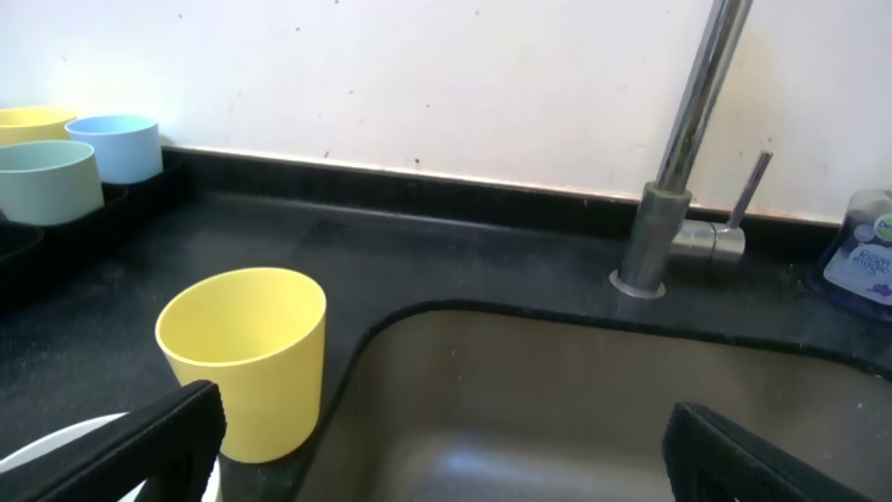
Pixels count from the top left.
Q1. Is the faucet @ 691,154 further left than the gripper is?
A1. no

Q2. Tell me the along-axis distance from the gripper's tips to the faucet @ 691,154. Round it. Reply in plain English.
A2. Roughly 28 centimeters ahead of the tips.

